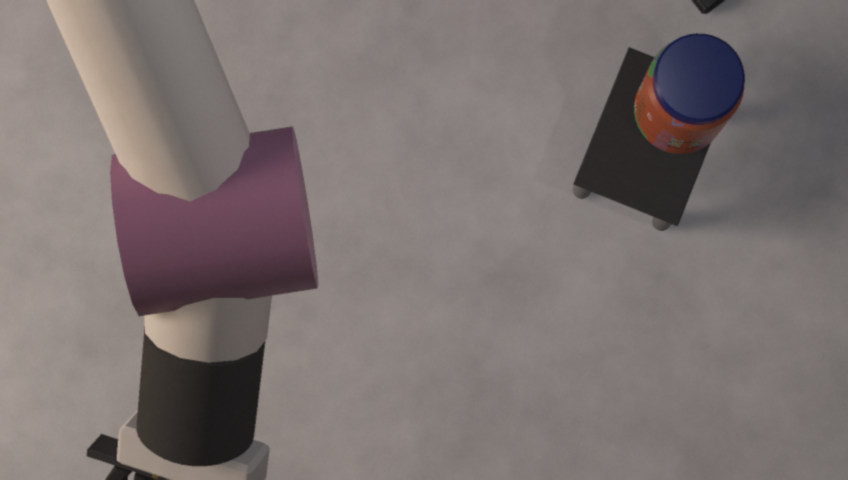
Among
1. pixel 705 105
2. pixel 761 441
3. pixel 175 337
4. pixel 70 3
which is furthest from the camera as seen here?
pixel 761 441

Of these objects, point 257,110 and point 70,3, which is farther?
point 257,110

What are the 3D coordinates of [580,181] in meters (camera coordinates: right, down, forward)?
(0.113, -0.042, 1.416)

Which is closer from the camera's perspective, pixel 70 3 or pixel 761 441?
pixel 70 3

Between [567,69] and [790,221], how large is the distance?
0.20m

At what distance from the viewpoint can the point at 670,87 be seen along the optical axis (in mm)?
1310

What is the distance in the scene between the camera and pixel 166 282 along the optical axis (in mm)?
1040

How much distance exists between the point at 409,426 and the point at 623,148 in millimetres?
262

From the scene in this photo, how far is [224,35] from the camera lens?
150.7 centimetres

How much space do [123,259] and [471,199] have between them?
499mm

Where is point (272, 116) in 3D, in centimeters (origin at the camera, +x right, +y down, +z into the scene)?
(-11.6, -9.5, 149.8)

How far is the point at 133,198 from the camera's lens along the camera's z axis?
103.2 cm

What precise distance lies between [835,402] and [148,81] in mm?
677

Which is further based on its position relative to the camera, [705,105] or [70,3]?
[705,105]

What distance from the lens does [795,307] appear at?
1.48m

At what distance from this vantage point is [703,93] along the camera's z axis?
4.295 ft

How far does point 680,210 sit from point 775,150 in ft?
0.41

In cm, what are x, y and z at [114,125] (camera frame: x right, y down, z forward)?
(-16.2, -6.0, 102.3)

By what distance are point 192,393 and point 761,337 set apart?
0.54 m

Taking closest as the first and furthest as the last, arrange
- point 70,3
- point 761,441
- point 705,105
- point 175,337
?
point 70,3, point 175,337, point 705,105, point 761,441

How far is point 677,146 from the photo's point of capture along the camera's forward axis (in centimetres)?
138.6

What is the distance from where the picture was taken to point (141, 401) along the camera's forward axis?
111.7 cm

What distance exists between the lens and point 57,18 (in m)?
1.01
